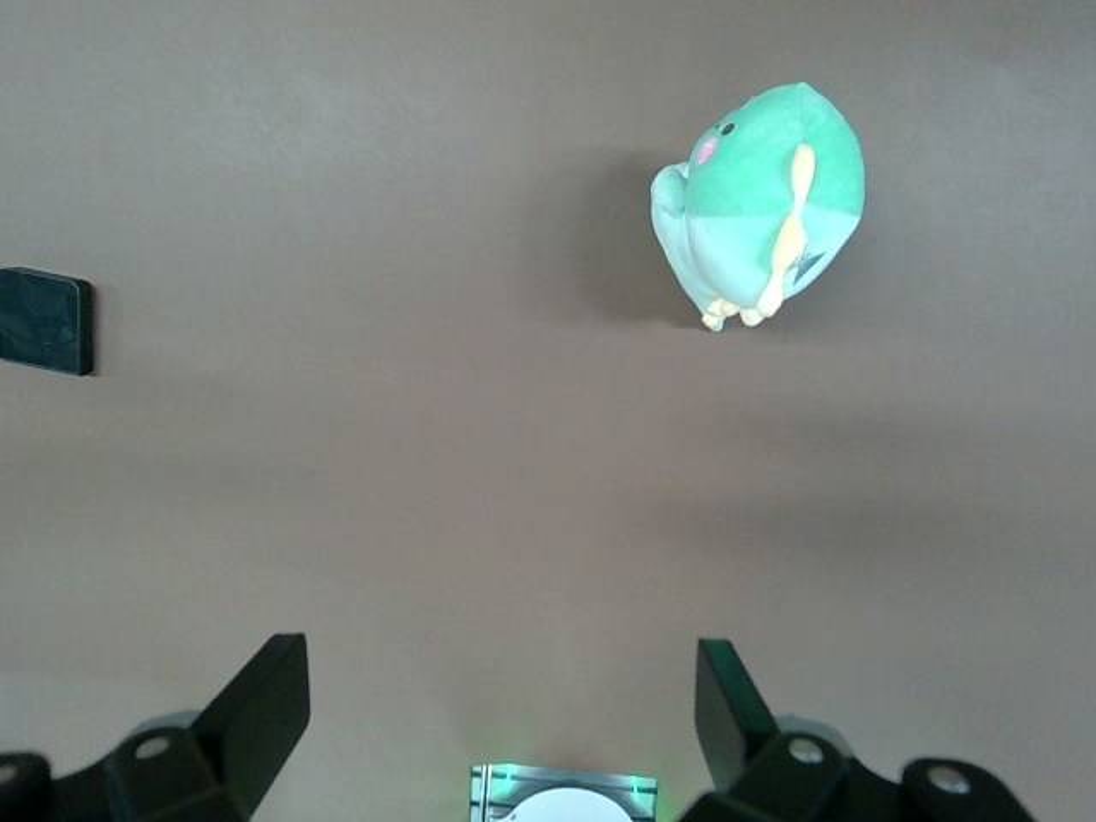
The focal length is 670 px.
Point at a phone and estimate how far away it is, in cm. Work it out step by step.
Pixel: (45, 322)
Edges: (47, 273), (47, 369)
Apparent span = 369 - 273 = 96 px
True span ≈ 8.4 cm
Distance = focal length · true span / apparent span = 670 · 8.4 / 96 = 58.6 cm
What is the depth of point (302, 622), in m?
0.65
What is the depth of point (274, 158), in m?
0.54
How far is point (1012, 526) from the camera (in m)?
0.59
